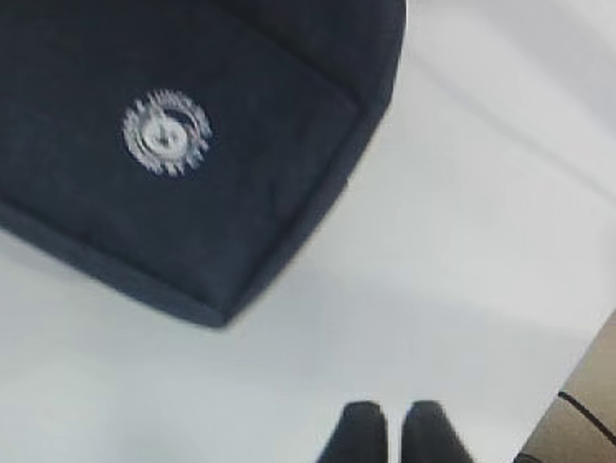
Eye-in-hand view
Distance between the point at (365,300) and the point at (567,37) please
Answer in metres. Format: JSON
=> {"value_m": 0.233}
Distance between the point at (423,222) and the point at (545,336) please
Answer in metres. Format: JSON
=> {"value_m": 0.102}
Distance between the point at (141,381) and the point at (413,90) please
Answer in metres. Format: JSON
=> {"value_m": 0.239}
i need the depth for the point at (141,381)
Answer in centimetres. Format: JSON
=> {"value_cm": 44.1}
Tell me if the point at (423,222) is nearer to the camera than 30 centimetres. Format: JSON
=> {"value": false}
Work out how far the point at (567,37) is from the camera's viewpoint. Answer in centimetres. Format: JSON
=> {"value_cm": 54.1}
